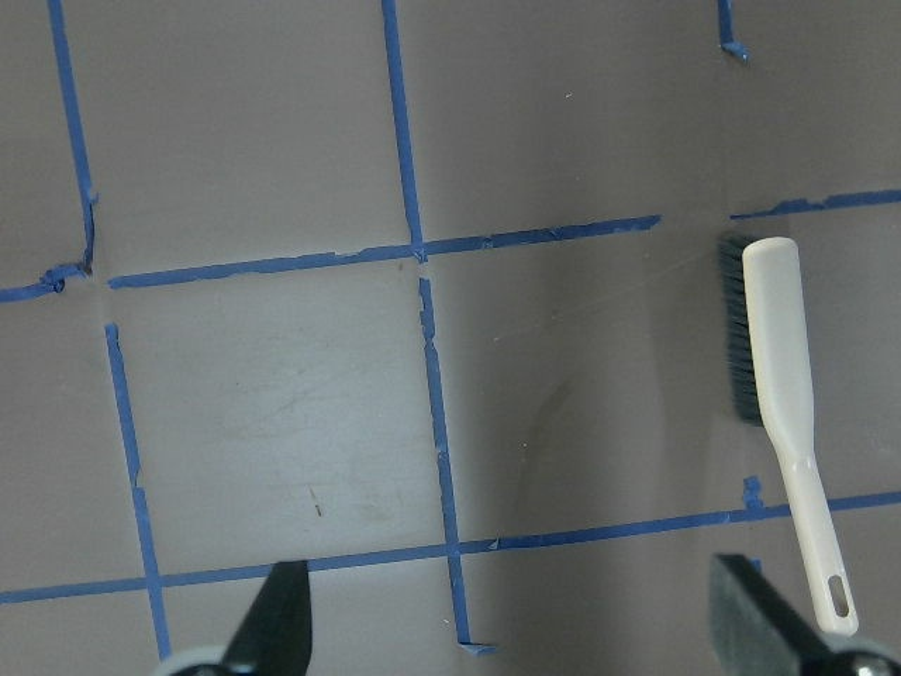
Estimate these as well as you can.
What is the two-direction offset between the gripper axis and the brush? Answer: Right by 0.194 m; up by 0.074 m.
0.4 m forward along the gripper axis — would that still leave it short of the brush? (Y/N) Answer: N.
